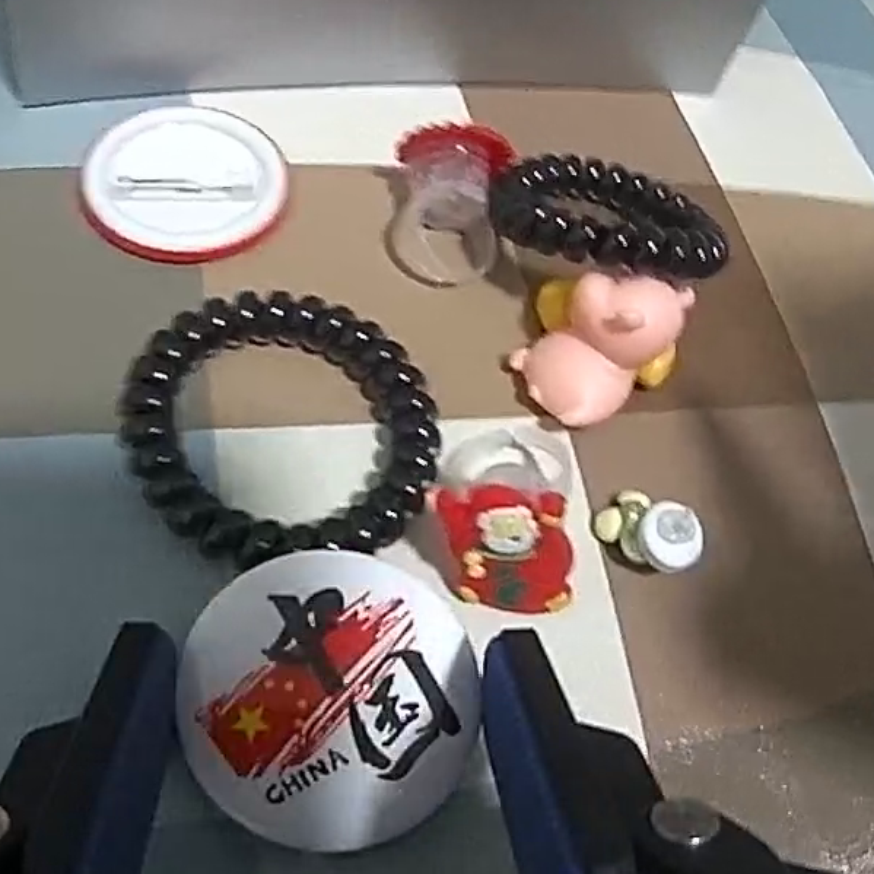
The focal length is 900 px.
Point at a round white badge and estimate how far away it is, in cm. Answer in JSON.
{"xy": [329, 676], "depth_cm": 11.6}
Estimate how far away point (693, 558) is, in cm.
14.2
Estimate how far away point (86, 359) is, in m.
0.153
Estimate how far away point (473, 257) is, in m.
0.178
